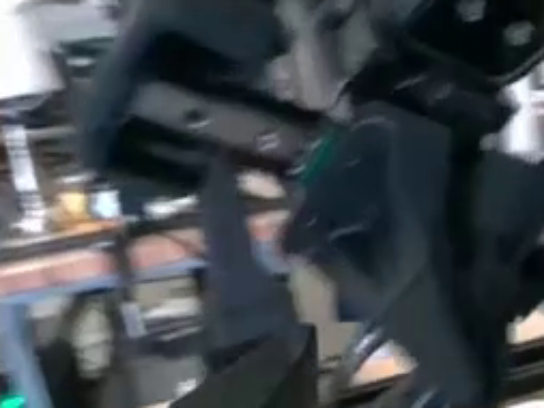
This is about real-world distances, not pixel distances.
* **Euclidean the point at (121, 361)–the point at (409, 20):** 2398mm
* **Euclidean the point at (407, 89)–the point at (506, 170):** 42mm
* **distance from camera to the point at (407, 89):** 216mm
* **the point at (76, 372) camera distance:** 2116mm
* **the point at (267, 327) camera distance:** 610mm
